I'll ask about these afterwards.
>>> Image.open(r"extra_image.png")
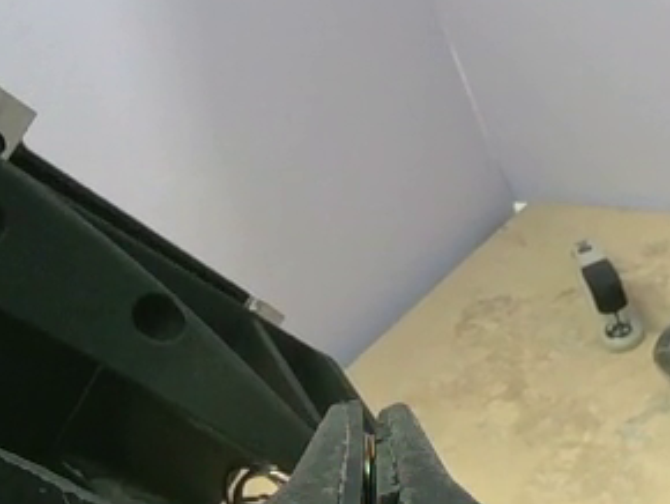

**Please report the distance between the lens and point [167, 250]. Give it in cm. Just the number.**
19.8

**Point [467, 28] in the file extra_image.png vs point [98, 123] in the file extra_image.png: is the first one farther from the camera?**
yep

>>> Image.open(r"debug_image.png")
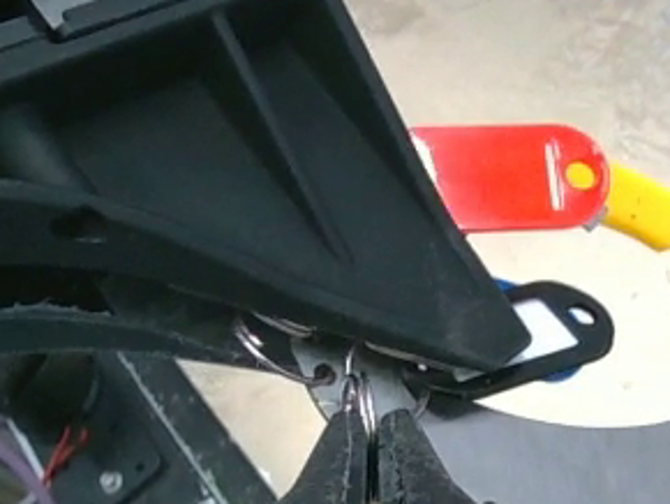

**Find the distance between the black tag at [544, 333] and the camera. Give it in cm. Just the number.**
17.0

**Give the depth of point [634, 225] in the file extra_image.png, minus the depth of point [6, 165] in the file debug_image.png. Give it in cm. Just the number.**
81.0

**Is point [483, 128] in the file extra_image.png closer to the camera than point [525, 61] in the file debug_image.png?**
nope

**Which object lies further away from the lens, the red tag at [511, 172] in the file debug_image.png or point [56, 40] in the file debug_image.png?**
red tag at [511, 172] in the file debug_image.png

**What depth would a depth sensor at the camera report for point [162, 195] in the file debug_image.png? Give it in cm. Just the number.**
14.9

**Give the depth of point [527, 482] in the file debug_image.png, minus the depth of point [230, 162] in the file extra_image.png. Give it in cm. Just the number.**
-73.8

